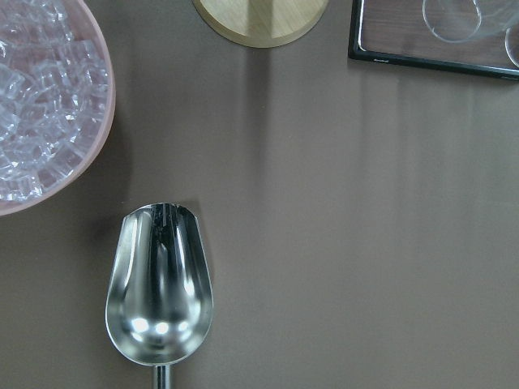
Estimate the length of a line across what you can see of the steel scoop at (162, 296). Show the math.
Actual size ≈ 9.6 cm
Edges: (107, 296), (212, 296)
Apparent size = 212 − 107 = 105 px
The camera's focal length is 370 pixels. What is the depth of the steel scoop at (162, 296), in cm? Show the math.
Distance from the camera = focal length × actual size / apparent size = 370 × 9.6 / 105 = 33.8 cm
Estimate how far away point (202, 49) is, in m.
0.379
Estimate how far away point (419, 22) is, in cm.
39.7
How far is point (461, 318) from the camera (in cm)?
41.5
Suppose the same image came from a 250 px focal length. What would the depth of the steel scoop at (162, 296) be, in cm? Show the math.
Distance from the camera = focal length × actual size / apparent size = 250 × 9.6 / 105 = 22.9 cm
